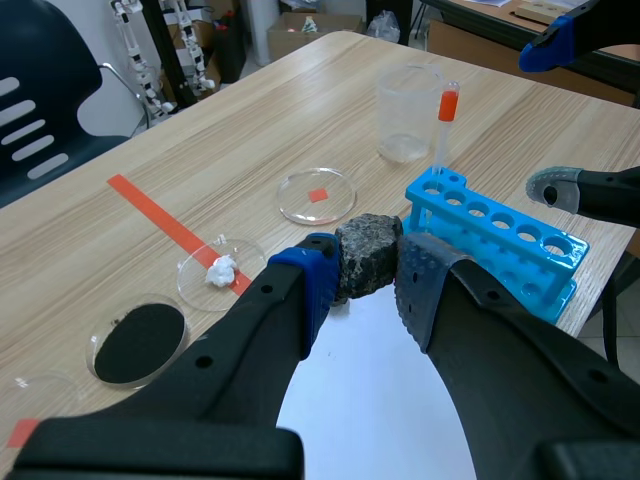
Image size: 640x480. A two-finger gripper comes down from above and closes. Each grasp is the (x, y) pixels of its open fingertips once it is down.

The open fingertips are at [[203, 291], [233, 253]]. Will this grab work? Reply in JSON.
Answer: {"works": true}

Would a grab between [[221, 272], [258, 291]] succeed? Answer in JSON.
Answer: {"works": false, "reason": "finger_hits_object"}

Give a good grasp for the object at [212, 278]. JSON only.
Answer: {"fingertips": [[203, 262], [249, 288]]}

